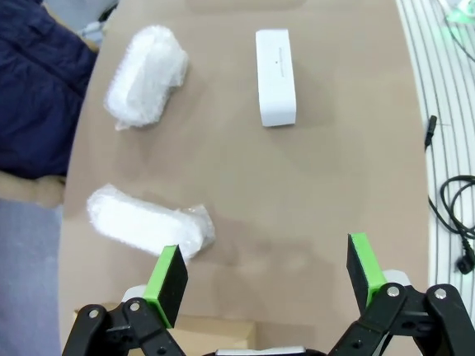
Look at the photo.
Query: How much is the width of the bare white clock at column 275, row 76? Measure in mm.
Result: 47mm
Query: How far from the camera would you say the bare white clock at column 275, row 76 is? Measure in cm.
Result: 38.4cm
